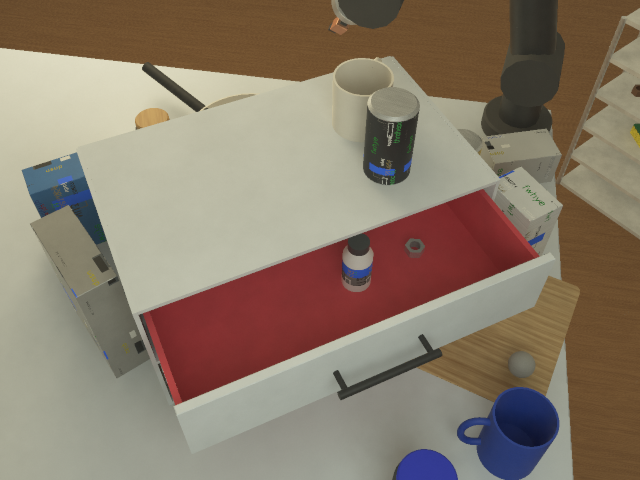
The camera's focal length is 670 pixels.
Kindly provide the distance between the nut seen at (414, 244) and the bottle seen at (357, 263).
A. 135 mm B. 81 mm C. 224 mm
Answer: A.
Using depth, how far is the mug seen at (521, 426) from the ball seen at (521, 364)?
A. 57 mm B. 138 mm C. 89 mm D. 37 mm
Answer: C.
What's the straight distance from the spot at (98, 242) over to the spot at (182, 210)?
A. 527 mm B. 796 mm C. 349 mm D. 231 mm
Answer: C.
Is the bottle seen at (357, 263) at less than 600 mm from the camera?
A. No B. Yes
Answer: A.
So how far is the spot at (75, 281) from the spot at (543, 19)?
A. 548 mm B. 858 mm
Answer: B.
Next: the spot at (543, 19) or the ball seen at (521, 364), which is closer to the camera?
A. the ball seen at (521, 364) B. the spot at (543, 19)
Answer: A.
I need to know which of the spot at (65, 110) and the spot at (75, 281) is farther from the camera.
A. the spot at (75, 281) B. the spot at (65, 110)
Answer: B.
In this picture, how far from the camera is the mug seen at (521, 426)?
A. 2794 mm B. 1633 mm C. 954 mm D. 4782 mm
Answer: C.
